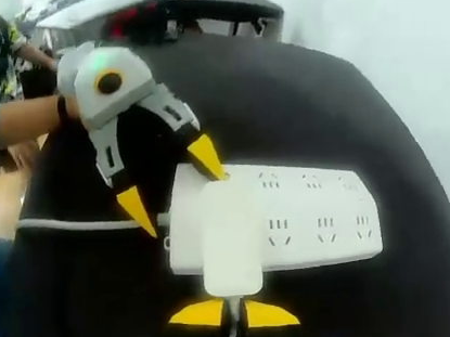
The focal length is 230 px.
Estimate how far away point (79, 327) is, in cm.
13.9
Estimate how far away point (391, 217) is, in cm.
25.4
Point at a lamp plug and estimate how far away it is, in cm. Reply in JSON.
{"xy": [233, 241], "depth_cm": 12.9}
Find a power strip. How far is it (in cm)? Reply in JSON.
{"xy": [303, 217], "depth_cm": 19.3}
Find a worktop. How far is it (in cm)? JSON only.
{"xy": [363, 129], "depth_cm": 35.0}
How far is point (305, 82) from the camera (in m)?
0.400
